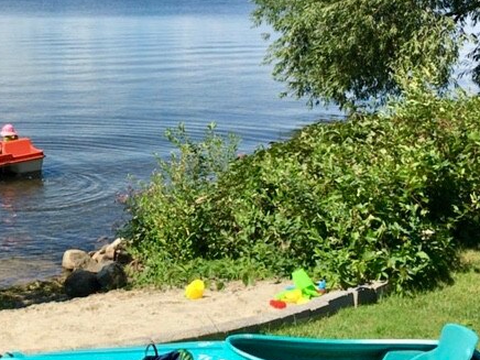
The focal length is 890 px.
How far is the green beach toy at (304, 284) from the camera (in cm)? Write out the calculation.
Edge pixels: (295, 269), (316, 297)
Real size: about 34.4 cm
Size in the image = sqrt((316 - 295)^2 + (297 - 269)^2) = 35 px
Distance = focal length * real size / size in the image = 890 * 34.4 / 35 = 874.7 cm
